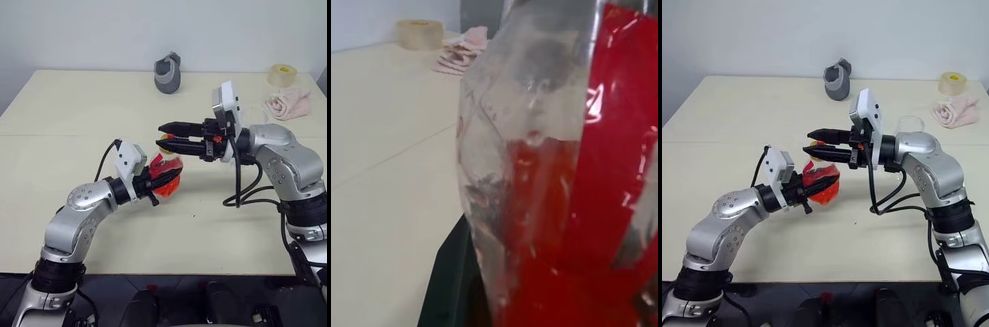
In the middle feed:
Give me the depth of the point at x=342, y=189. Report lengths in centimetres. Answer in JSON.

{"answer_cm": 28.0}

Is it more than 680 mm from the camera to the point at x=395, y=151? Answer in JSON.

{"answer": false}

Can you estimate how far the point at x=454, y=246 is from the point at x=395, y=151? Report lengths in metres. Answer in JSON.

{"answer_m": 0.283}

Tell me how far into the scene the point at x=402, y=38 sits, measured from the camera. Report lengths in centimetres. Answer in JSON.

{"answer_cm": 68.7}

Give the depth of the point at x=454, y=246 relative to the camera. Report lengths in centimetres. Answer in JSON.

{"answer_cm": 7.3}

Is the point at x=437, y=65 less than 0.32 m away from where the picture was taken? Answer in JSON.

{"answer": false}

